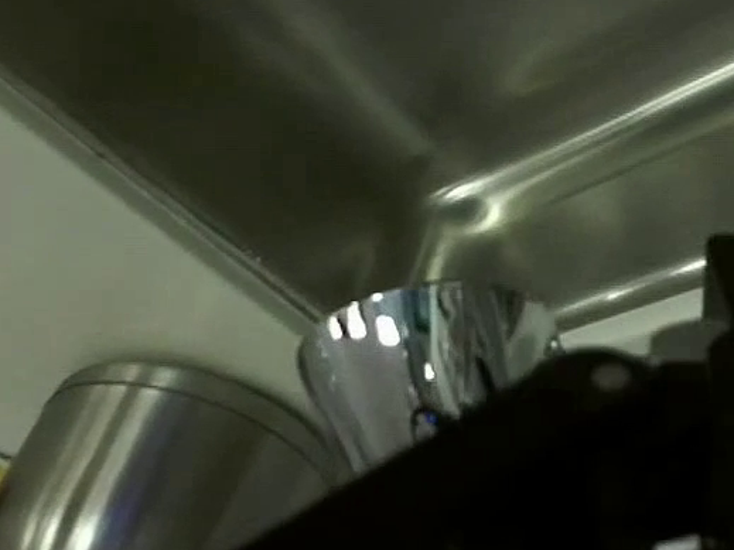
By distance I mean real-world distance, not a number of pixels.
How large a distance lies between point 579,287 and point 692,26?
13.7cm

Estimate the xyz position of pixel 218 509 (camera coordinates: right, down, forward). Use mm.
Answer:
(-71, 116, 551)

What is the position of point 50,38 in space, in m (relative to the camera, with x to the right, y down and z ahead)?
(-0.136, -0.104, 0.482)

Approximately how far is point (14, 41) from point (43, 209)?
80 millimetres

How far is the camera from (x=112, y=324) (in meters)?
0.571

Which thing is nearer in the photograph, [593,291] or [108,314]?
[593,291]

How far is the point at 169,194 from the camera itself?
501mm

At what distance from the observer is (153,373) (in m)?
0.577

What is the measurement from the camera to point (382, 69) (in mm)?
549

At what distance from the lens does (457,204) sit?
56.6 cm

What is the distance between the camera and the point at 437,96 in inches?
21.81

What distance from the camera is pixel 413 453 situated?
0.109 m

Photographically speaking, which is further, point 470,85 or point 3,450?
point 3,450

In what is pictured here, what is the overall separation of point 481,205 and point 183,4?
0.594 ft

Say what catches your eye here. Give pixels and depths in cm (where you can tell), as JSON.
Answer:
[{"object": "short chrome cylinder", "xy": [427, 364]}, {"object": "steel jug", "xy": [144, 499], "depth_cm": 54.8}]

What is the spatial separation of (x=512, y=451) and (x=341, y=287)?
0.434 meters

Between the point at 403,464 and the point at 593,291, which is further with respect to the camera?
the point at 593,291

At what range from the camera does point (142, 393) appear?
22.55 inches
